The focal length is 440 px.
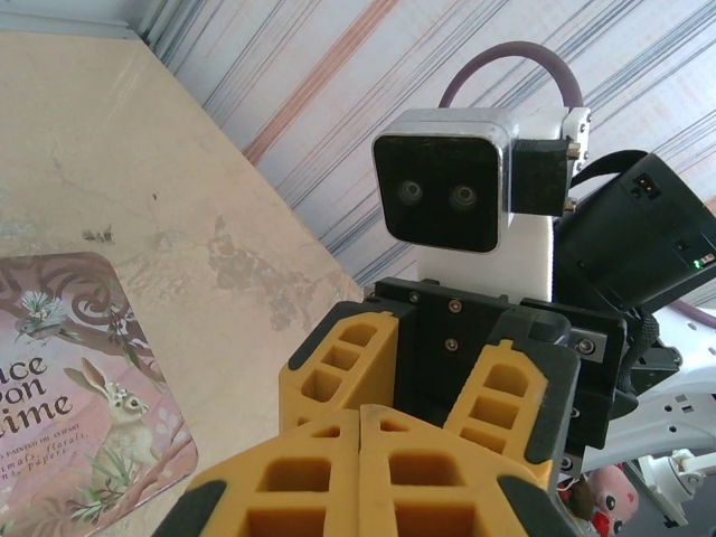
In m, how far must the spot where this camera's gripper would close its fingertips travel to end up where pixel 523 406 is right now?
0.04

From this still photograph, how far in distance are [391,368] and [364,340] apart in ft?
0.04

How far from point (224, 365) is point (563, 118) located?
0.41m

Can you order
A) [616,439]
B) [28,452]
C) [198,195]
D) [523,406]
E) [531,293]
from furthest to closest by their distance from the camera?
[198,195], [616,439], [28,452], [531,293], [523,406]

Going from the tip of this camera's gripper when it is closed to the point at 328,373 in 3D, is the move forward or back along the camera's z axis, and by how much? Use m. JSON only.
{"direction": "forward", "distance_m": 0.037}

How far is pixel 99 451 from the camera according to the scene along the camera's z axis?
0.840ft

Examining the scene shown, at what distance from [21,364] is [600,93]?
2.275 ft

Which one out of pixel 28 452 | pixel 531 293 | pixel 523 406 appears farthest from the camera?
pixel 28 452

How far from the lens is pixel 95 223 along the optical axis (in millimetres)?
441

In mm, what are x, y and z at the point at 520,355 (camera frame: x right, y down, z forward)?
(47, 25, 123)

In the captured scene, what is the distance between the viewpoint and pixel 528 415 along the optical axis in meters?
0.10

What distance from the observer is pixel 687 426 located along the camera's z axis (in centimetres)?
38.6

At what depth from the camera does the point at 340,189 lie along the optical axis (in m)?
0.75

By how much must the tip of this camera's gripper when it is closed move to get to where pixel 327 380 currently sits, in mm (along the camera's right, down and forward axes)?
(-9, 0, 37)

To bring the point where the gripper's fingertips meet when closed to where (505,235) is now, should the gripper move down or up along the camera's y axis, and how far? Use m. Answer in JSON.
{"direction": "up", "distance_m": 0.045}

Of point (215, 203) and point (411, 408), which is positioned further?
point (215, 203)

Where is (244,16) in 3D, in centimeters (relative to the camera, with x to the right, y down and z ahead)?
(-17.4, -39.7, 68.9)

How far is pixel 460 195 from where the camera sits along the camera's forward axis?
14.0cm

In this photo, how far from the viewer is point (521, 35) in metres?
0.59

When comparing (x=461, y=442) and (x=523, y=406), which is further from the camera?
(x=523, y=406)

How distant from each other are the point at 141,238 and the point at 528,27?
56.3 cm

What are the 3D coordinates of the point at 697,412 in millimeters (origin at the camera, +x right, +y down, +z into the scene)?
(305, 130, 382)

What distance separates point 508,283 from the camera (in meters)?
0.17

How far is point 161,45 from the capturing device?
29.39 inches

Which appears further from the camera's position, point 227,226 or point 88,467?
point 227,226

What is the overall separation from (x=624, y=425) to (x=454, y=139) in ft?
1.32

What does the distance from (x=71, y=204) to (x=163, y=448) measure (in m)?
0.28
